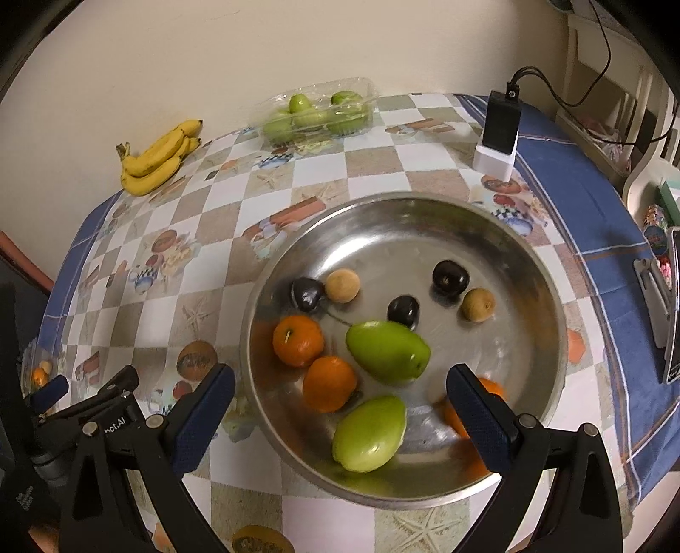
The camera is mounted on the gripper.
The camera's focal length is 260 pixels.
I'd like the distance from the camera to the surface at (556, 264). Close to 18.2 cm.
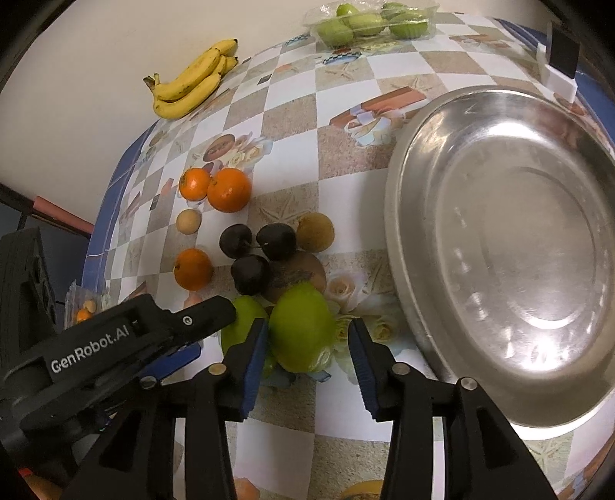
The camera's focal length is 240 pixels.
I'd like the distance from the camera to the surface at (298, 338). Close to 12.1 cm.
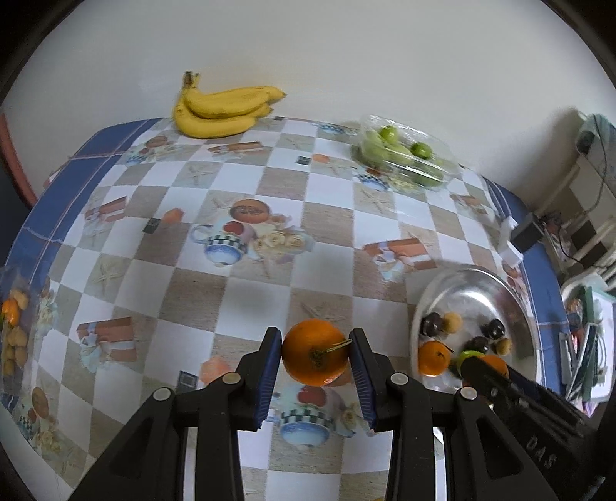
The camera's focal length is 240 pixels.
I'd like the distance from the camera to the surface at (499, 387). Close to 9.4 cm.
